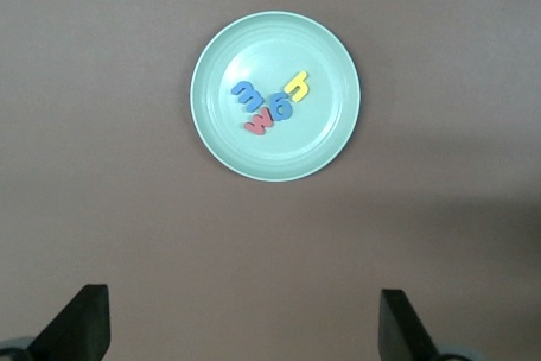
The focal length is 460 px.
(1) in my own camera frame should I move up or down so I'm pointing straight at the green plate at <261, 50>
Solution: Going by the hand-eye camera, the hand must shift toward the green plate at <261, 50> up.
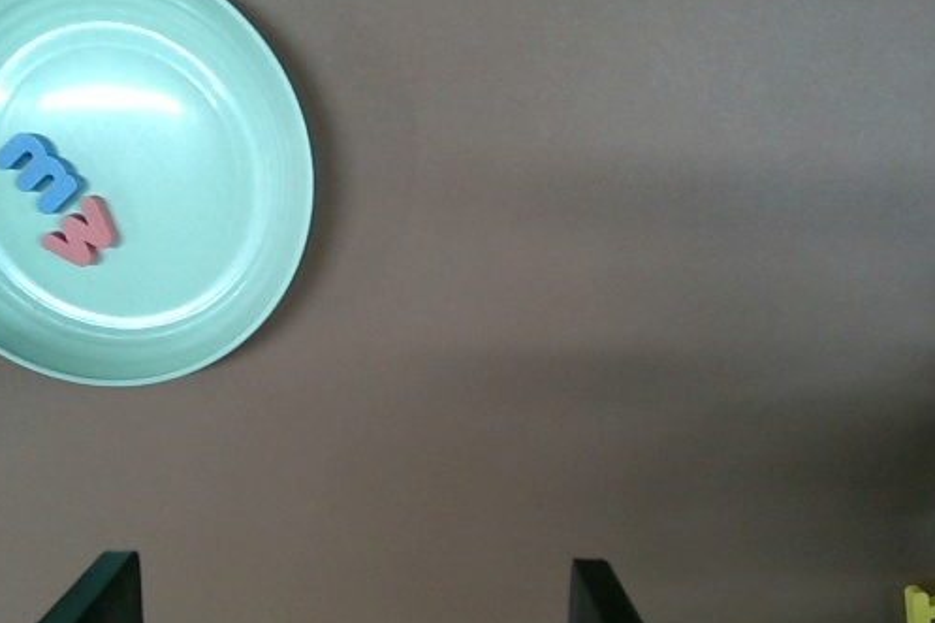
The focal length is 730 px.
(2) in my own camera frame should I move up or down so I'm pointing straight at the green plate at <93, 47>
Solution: Going by the hand-eye camera, the hand must shift toward the green plate at <93, 47> up.
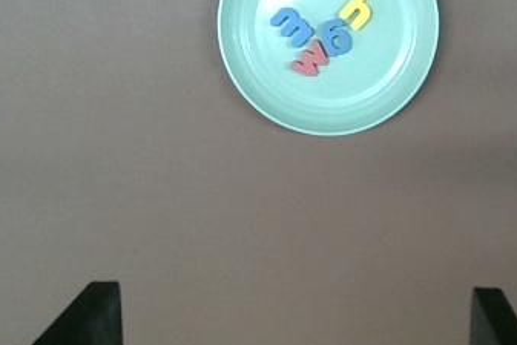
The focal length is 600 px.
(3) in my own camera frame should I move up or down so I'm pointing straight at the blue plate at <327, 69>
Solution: Going by the hand-eye camera, the hand must shift toward the blue plate at <327, 69> up.
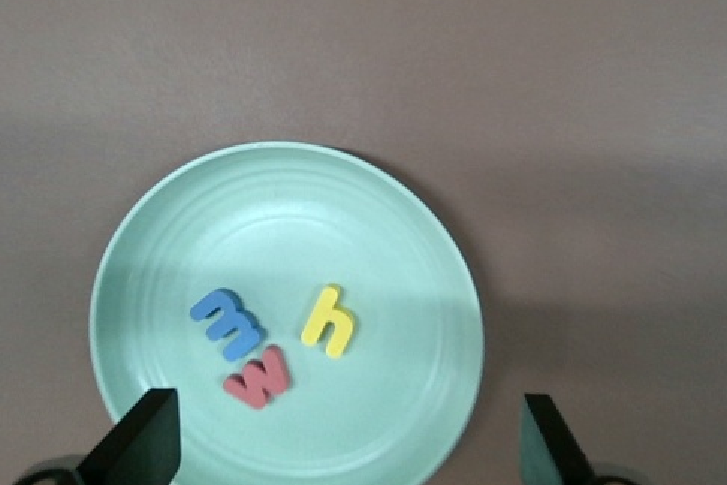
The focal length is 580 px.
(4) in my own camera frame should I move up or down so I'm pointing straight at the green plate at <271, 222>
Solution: Going by the hand-eye camera, the hand must shift toward the green plate at <271, 222> up.
